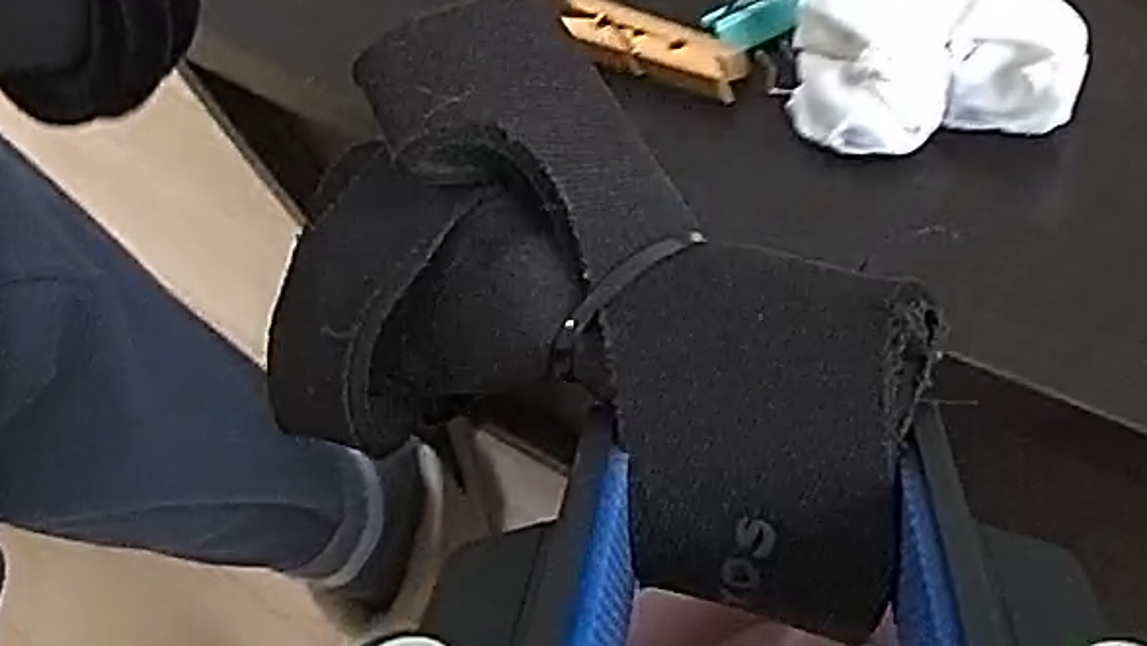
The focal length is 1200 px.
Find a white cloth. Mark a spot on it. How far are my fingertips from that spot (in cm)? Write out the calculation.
Where the fingertips would meet: at (759, 480), depth ≈ 12.9 cm
White cloth: at (898, 51), depth ≈ 27.5 cm
Ahead = object depth − fingertip depth = 27.5 − 12.9 = 14.6 cm
Right of the fingertips ≈ 3.3 cm
Down from the fingertips ≈ -5.9 cm
Straight-line distance = √(ahead² + right² + down²) = √(14.6² + 3.3² + (-5.9)²) = 16.1 cm
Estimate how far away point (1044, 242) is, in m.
0.275
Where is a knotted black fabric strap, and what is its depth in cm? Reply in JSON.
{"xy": [508, 209], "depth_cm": 12.9}
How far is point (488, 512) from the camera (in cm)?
64.6
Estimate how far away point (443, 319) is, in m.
0.127
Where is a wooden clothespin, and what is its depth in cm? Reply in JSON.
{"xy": [691, 51], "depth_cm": 30.9}
